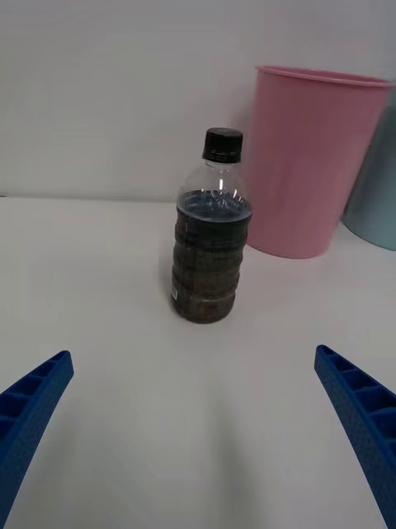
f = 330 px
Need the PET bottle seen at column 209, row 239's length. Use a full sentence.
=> The estimated length of the PET bottle seen at column 209, row 239 is 18.3 cm.
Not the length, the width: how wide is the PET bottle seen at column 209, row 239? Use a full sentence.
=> The PET bottle seen at column 209, row 239 measures 6.4 cm across.
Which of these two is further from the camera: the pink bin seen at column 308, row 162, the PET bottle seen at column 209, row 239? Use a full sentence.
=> For the pink bin seen at column 308, row 162 versus the PET bottle seen at column 209, row 239, the deeper object is the pink bin.
